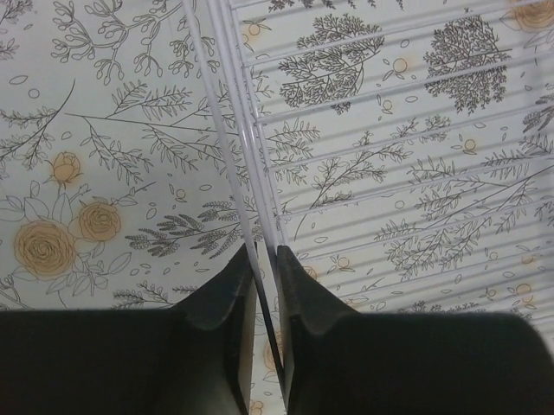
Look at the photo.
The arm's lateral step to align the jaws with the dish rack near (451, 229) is 0.129 metres right.
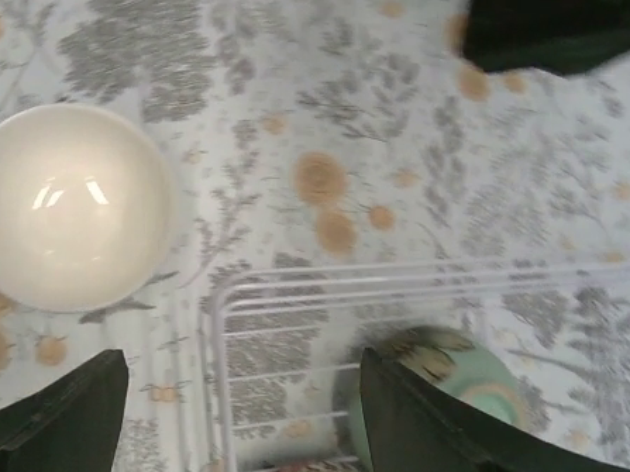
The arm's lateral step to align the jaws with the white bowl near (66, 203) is 0.113 metres left.
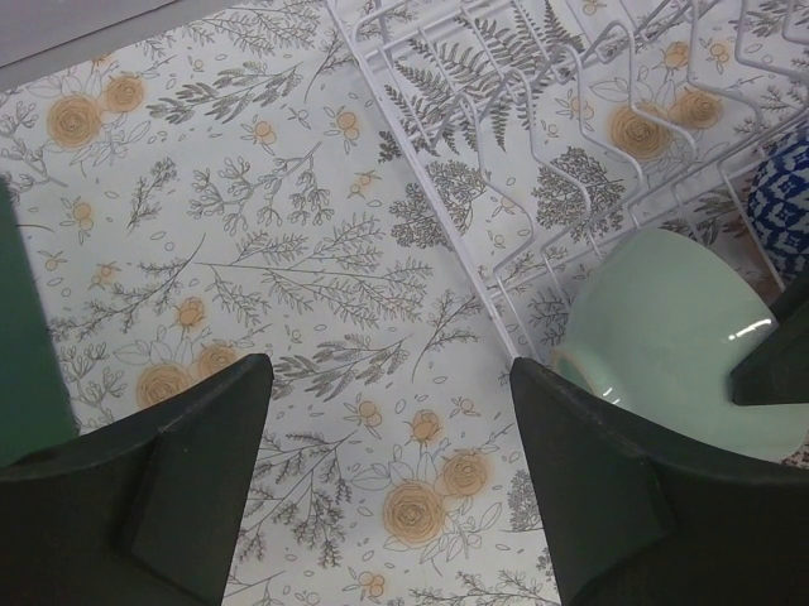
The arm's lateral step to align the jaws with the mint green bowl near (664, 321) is 0.107 metres right.
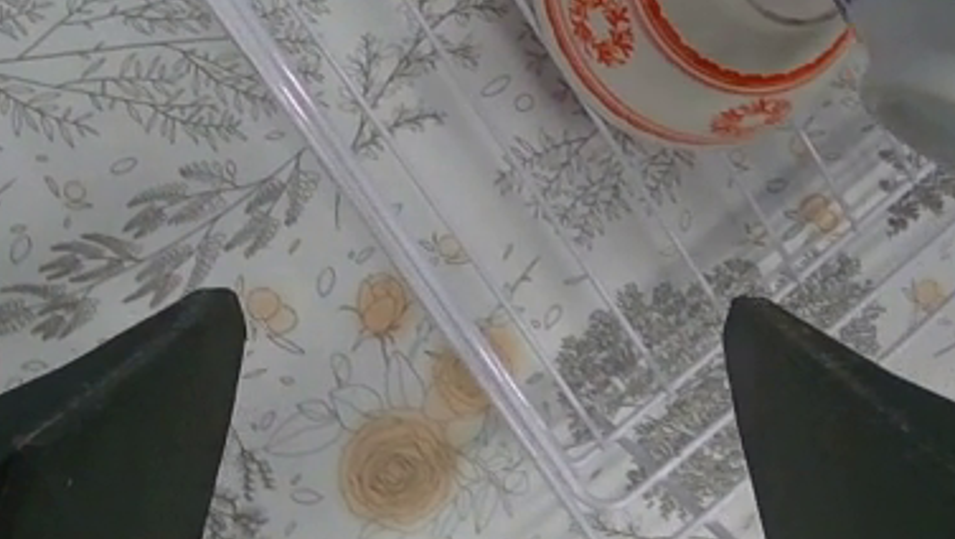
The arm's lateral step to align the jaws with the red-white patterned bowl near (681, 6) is 0.054 metres right.
